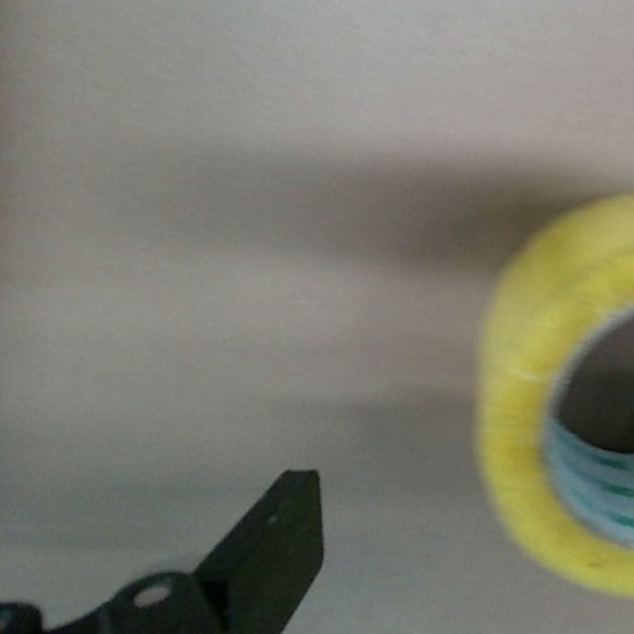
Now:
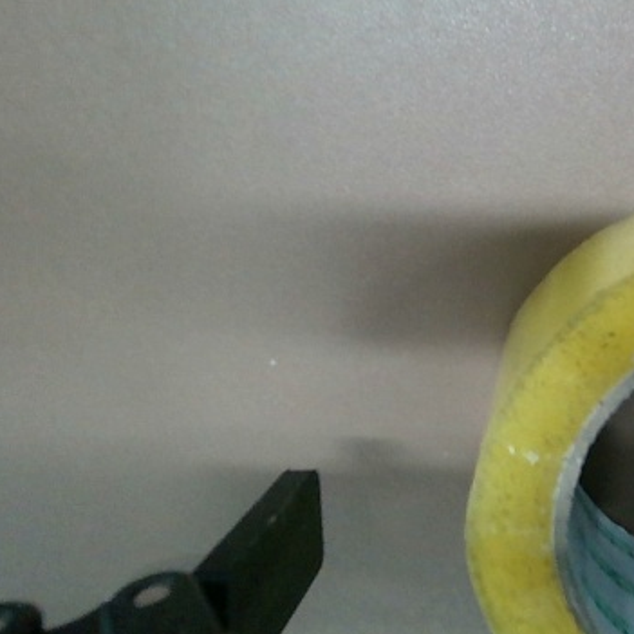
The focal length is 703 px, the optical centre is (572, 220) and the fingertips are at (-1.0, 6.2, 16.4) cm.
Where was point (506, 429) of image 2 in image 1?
[512, 358]
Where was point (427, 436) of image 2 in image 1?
[433, 349]
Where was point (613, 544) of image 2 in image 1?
[571, 445]
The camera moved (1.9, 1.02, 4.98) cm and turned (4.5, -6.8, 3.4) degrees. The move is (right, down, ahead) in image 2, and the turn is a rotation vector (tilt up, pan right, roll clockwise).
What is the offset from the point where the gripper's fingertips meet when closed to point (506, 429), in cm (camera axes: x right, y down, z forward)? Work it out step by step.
In image 1: (512, 358)
Lens distortion: small
Corrected for the turn = (512, 358) rotated by (-4.5, 6.8, -3.4) degrees = (605, 417)
Disparity in x = 605 - 506 = 99 px
Pixels from centre = 605 - 572 = 33 px
Depth = (focal length * move right - pixels from centre * move ahead) / disparity = (703 * 1.9 - 33 * 4.98) / 99 = (1335.7 - 164.34) / 99 = 1171.36 / 99 = 11.8 cm
Right of the camera = (x - centre x) * depth / focal length = (506 - 572) * 11.8 / 703 = -1.1 cm
Down from the camera = (y - centre y) * depth / focal length = (429 - 220) * 11.8 / 703 = 3.5 cm
Offset = (right, down, depth) - fingertips = (-1.1, 3.5, 11.8) - (-1.0, 6.2, 16.4) = (-0.1, -2.7, -4.6) cm
Between the fingers? no
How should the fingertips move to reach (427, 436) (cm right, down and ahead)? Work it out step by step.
In image 1: (433, 349)
Lens distortion: small
Corrected for the turn = (433, 349) rotated by (-4.5, 6.8, -3.4) degrees = (526, 410)
Disparity in x = 526 - 427 = 99 px
Pixels from centre = 526 - 572 = -46 px
Depth = (focal length * move right - pixels from centre * move ahead) / disparity = (703 * 1.9 - (-46) * 4.98) / 99 = (1335.7 - (-229.08)) / 99 = 1564.78 / 99 = 15.8 cm
Right of the camera = (x - centre x) * depth / focal length = (427 - 572) * 15.8 / 703 = -3.3 cm
Down from the camera = (y - centre y) * depth / focal length = (436 - 220) * 15.8 / 703 = 4.9 cm
Offset = (right, down, depth) - fingertips = (-3.3, 4.9, 15.8) - (-1.0, 6.2, 16.4) = (-2.3, -1.3, -0.6) cm
Between the fingers? maybe
